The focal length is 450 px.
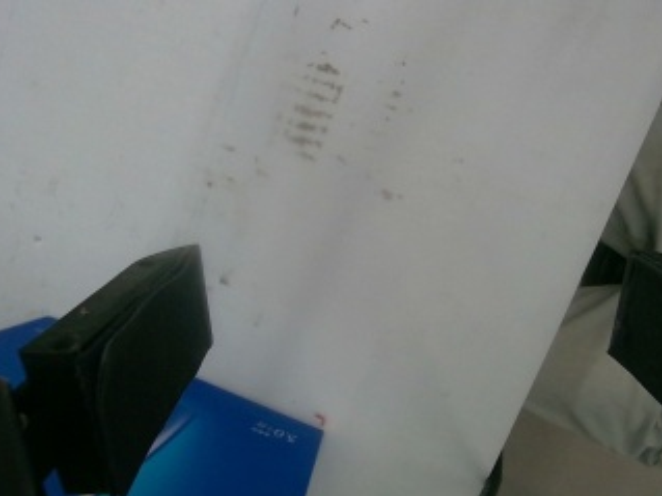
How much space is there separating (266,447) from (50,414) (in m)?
0.28

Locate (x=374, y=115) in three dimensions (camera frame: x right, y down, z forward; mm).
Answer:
(33, -99, 336)

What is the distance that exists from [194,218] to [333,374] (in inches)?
6.49

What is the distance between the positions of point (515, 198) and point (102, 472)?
1.060ft

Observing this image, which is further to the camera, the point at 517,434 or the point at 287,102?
the point at 517,434

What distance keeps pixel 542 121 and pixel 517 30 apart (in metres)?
0.07

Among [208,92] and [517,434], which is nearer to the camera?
[208,92]

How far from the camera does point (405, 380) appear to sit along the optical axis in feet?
1.17

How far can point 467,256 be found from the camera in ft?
1.11

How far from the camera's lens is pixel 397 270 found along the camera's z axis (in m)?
0.35

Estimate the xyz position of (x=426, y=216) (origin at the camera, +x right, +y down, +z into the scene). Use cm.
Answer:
(7.3, -2.4, 34.0)

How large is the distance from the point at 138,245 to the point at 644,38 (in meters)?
0.41

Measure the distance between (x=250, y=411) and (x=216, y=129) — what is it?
21.9cm

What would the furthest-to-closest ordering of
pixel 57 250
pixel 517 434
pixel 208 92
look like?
pixel 517 434 > pixel 57 250 > pixel 208 92

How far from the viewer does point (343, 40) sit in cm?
33.3

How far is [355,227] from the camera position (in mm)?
347

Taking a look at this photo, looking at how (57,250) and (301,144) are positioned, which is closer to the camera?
(301,144)

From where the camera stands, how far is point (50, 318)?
14.89 inches

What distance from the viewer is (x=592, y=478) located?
0.99 m

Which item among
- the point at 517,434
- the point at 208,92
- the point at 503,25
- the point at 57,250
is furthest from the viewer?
the point at 517,434

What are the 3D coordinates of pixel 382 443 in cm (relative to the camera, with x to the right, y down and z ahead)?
(4.3, 15.9, 36.4)

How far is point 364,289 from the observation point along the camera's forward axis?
1.154 ft

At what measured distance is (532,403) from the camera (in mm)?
489
